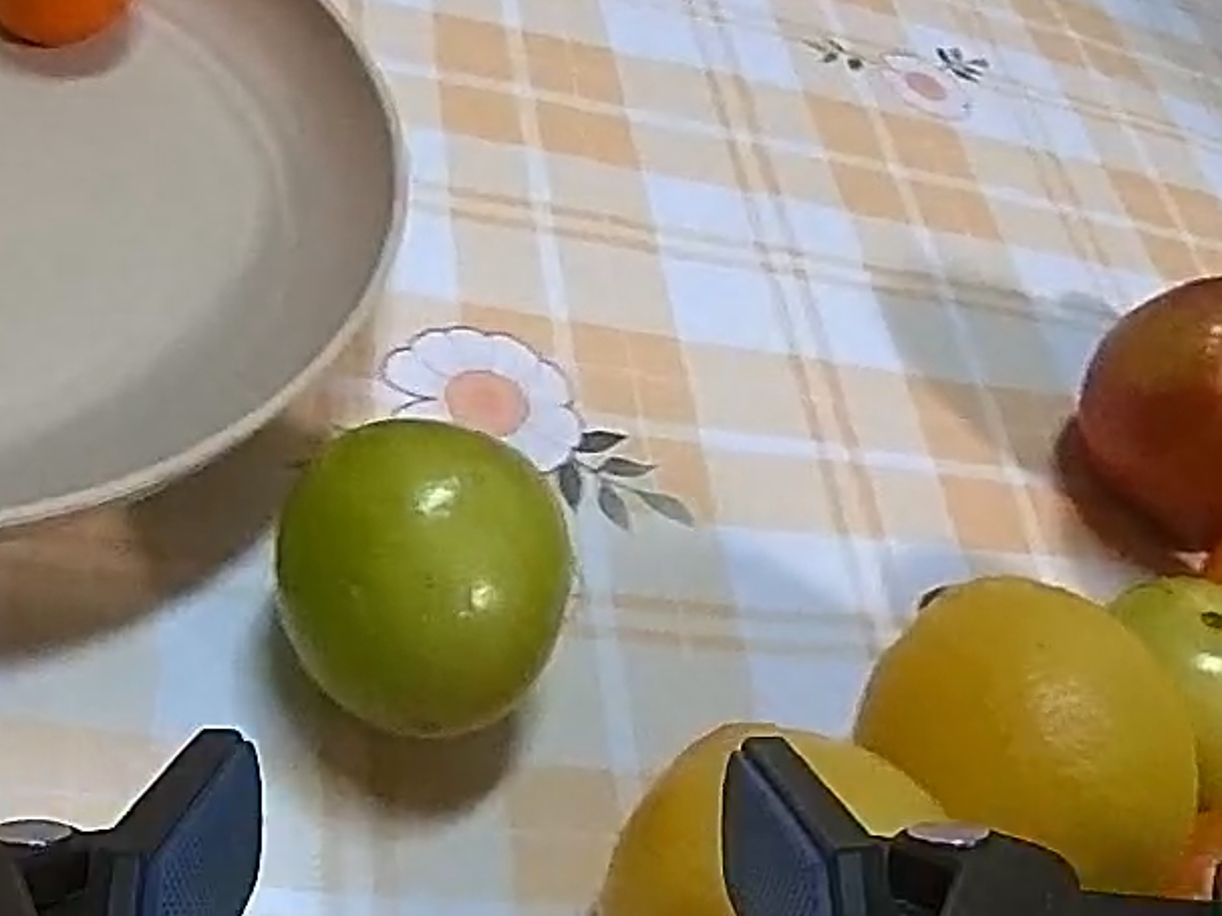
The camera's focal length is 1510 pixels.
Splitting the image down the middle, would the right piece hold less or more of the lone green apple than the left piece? less
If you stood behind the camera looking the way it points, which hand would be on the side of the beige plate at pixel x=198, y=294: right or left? left
